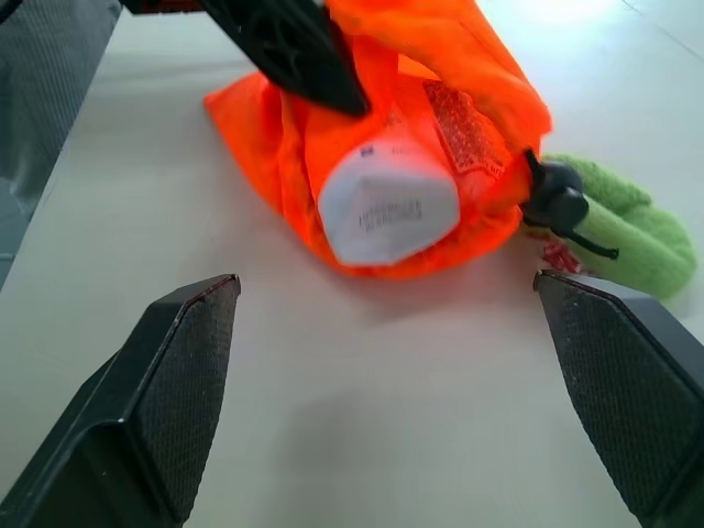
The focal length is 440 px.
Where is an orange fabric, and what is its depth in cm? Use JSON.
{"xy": [431, 59], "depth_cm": 12.5}
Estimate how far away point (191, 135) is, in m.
0.223
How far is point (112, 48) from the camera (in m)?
0.286
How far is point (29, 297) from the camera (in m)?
0.158
